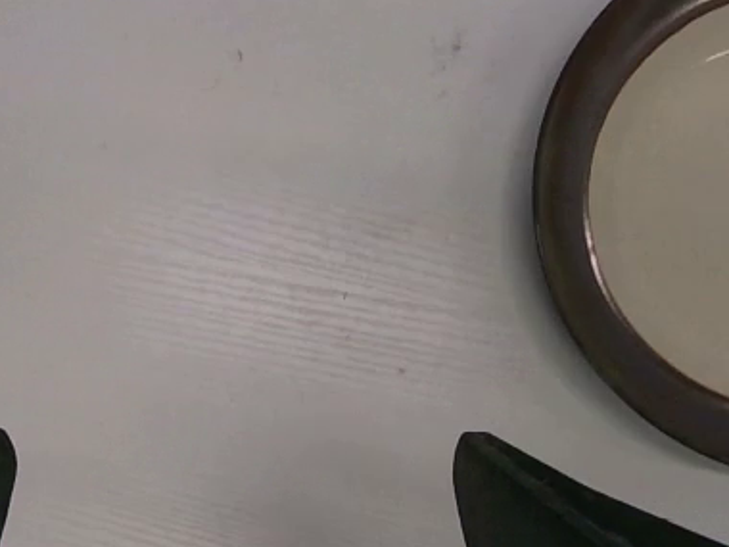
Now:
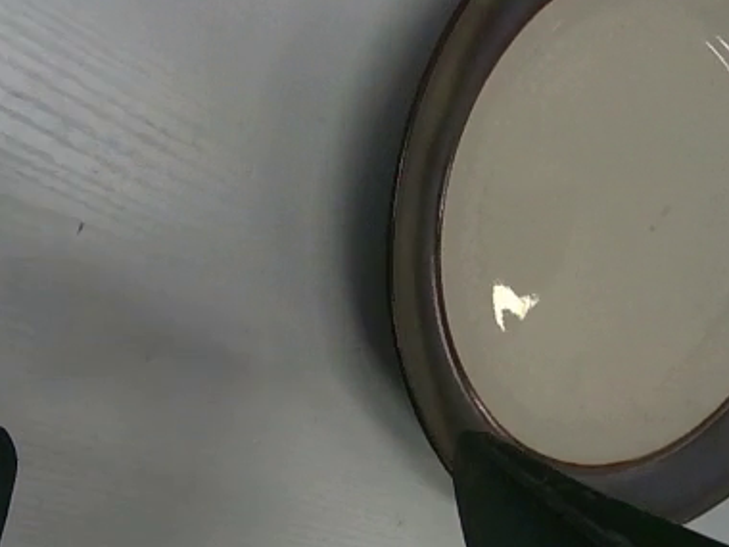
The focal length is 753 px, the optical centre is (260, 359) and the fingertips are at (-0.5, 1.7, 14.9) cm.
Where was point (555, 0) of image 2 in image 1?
[644, 64]
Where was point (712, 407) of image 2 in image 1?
out of view
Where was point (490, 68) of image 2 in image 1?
[598, 125]
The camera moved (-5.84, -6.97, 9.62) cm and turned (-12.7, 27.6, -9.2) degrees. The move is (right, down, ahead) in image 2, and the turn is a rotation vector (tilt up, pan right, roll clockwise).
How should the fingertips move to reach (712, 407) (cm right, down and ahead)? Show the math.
Same point in image 1: out of view, so can't triangulate
Estimated depth ≈ 29.8 cm
Right of the camera ≈ 18.1 cm
Down from the camera ≈ 1.9 cm
Offset = (right, down, depth) − fingertips = (18.1, 1.9, 29.8) − (-0.5, 1.7, 14.9) = (18.6, 0.2, 14.9) cm
Between the fingers? no
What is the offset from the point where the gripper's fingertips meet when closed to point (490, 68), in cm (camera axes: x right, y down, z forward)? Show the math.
Same point in image 1: (598, 125)
Lens distortion: small
Corrected for the turn = (598, 125) rotated by (12.7, -27.6, 9.2) degrees = (272, -11)
Disparity in x = 272 − 490 = -218 px
Pixels from centre = 272 − 260 = 12 px
Depth = (focal length × move right − pixels from centre × move ahead) ÷ disparity = (753 × (-5.84) − 12 × 9.62) ÷ (-218) = (-4397.52 − 115.44) ÷ (-218) = -4512.96 ÷ (-218) = 20.7 cm
Right of the camera = (x − centre x) × depth ÷ focal length = (490 − 260) × 20.7 ÷ 753 = 6.3 cm
Down from the camera = (y − centre y) × depth ÷ focal length = (68 − 359) × 20.7 ÷ 753 = -8.0 cm
Offset = (right, down, depth) − fingertips = (6.3, -8.0, 20.7) − (-0.5, 1.7, 14.9) = (6.8, -9.7, 5.8) cm
Between the fingers? no
